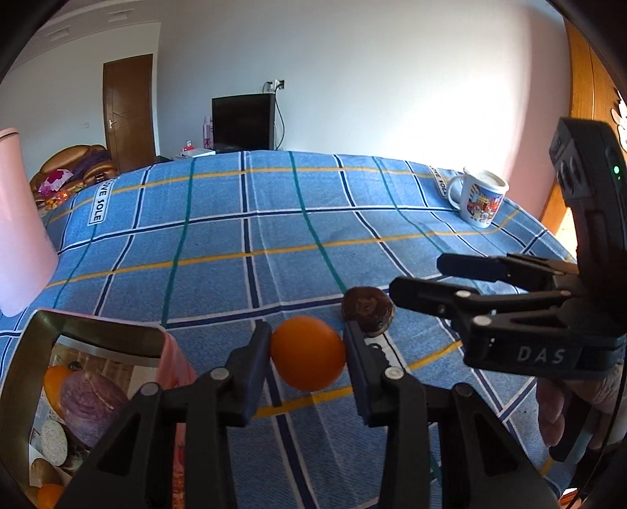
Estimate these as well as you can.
For a two-finger grasp, how wide is the orange near (308, 354)?

3.4 cm

How far away does the printed mug sit from the point where this was shot?
[A] 20.4 cm [B] 76.6 cm [C] 31.7 cm [D] 49.3 cm

[C] 31.7 cm

I'm trying to tell which is farther from the camera, the orange near (308, 354) or the dark brown round fruit near (366, 306).
[A] the orange [B] the dark brown round fruit

[B] the dark brown round fruit

